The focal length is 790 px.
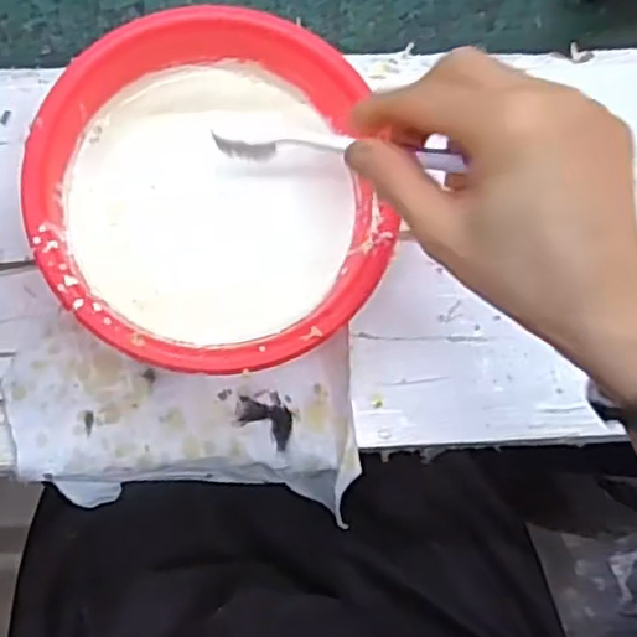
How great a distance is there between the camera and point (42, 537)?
57.1 cm

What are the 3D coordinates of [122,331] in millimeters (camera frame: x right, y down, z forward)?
(-99, 6, 389)

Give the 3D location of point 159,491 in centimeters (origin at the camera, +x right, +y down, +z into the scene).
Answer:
(-11.5, 12.3, 56.2)

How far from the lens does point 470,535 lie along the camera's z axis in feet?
1.793

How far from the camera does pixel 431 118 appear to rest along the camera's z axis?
328 millimetres

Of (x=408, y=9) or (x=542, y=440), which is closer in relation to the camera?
(x=542, y=440)

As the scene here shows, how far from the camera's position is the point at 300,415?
1.527 ft

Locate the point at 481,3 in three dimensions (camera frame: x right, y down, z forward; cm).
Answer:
(11.0, -21.9, 55.8)

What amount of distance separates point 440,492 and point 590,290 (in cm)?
28.0

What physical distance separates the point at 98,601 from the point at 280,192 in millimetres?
288

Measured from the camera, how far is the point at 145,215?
1.460ft

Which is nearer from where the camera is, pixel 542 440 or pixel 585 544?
pixel 542 440

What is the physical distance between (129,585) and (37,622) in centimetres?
7.3

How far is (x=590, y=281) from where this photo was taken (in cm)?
29.6

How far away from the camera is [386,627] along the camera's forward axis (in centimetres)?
49.1

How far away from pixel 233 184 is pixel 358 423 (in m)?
0.158

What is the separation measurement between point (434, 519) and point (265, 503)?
0.111 m

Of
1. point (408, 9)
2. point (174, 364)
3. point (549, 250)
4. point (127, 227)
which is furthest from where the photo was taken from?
point (408, 9)

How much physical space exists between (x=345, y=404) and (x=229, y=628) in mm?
162

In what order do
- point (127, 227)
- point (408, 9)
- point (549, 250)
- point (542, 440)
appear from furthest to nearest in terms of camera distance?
point (408, 9) > point (542, 440) > point (127, 227) > point (549, 250)

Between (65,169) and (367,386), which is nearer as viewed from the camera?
(65,169)

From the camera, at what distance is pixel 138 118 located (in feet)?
1.462

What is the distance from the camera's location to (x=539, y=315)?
308mm
